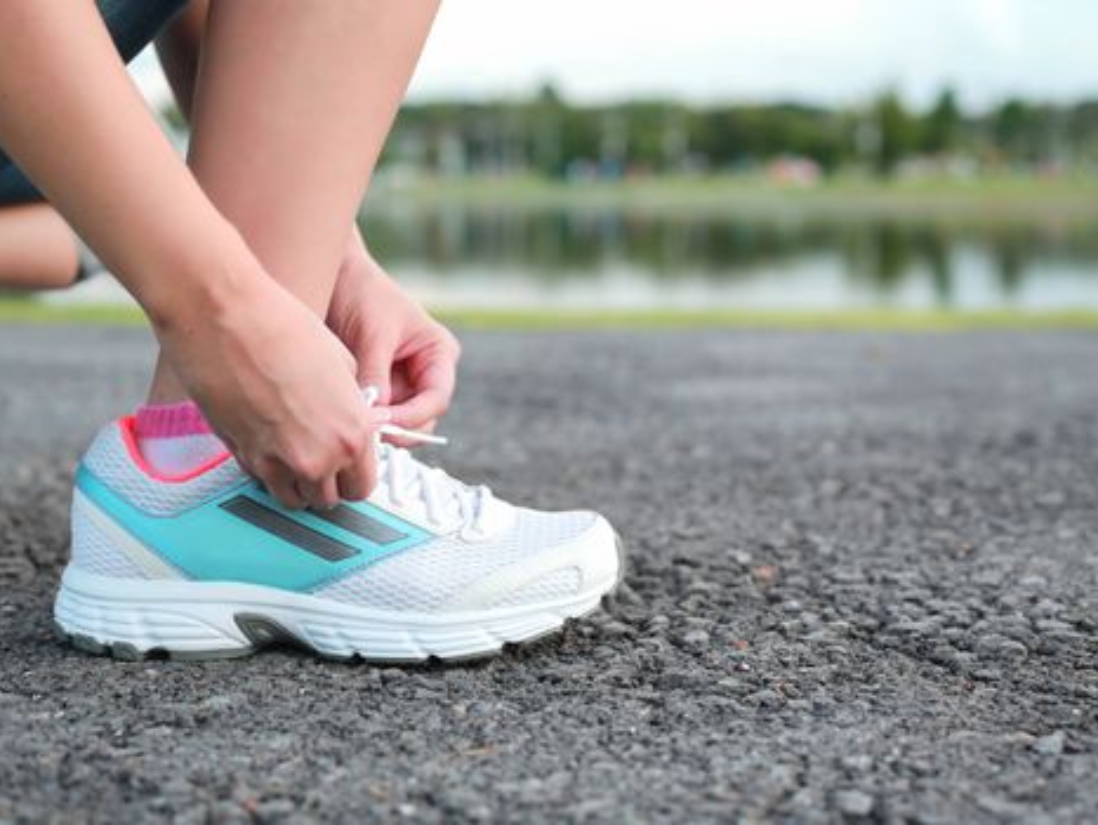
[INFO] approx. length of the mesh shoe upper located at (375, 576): 0.248 m
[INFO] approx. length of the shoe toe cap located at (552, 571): 0.086 m
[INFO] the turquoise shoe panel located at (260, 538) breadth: 0.042 m
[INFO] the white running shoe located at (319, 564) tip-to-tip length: 0.257 m
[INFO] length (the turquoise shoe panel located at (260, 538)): 0.164 m
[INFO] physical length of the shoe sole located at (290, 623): 0.250 m
